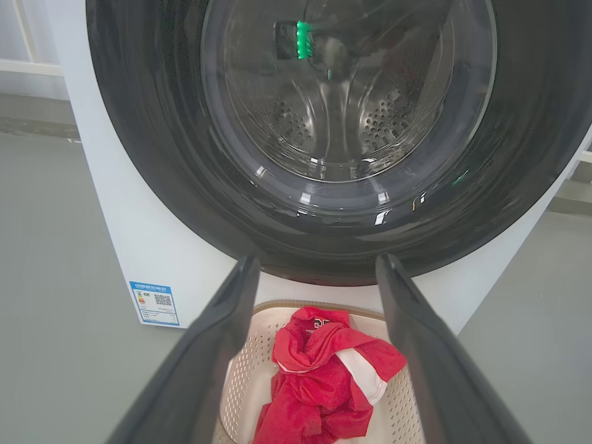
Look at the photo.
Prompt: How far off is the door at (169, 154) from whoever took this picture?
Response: 34cm

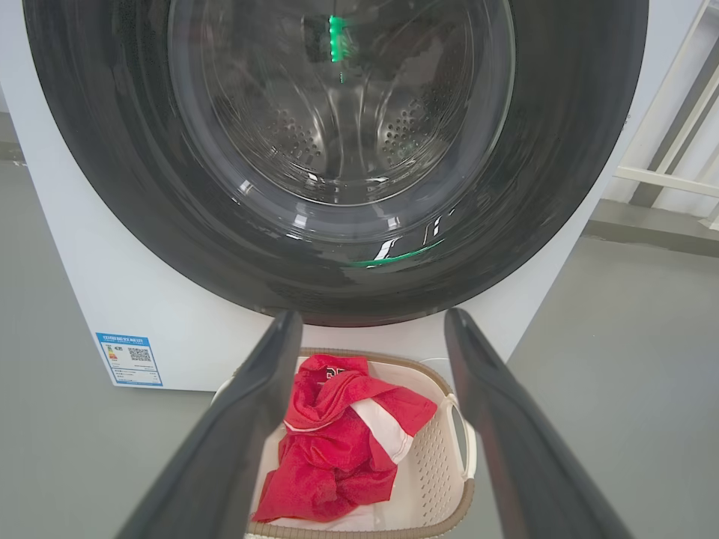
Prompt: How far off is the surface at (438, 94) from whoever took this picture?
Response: 34cm

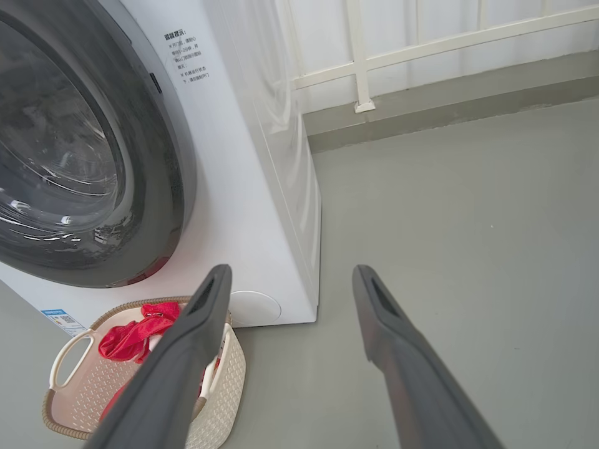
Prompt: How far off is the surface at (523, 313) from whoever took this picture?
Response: 51cm

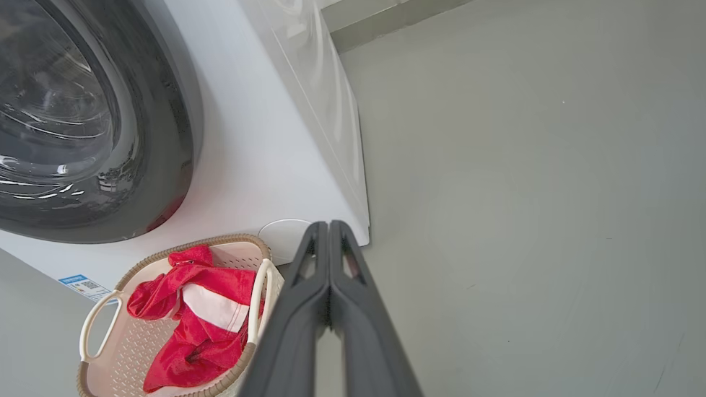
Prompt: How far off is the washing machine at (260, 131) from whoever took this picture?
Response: 40cm

